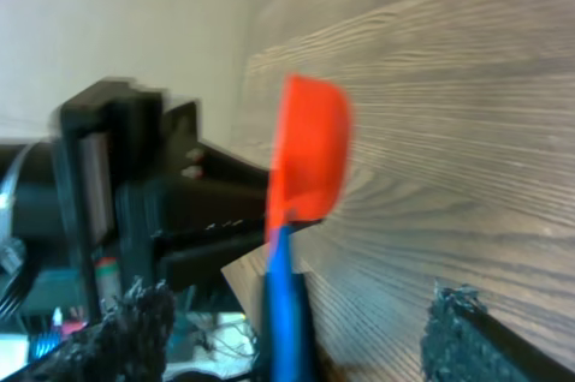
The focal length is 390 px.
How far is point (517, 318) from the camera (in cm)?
21.6
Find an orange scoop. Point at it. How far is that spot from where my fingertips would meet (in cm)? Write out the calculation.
Where the fingertips would meet: pixel (303, 307), depth ~ 9.5 cm
Orange scoop: pixel (314, 117), depth ~ 14.4 cm
Forward = object depth - fingertip depth = 14.4 - 9.5 = 4.9 cm
Right of the fingertips ~ 0.4 cm
Down from the fingertips ~ -5.2 cm
Distance = sqrt(forward**2 + right**2 + down**2) = sqrt(4.9**2 + 0.4**2 + (-5.2)**2) = 7.2 cm
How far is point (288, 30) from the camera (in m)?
0.616
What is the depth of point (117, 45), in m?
0.686
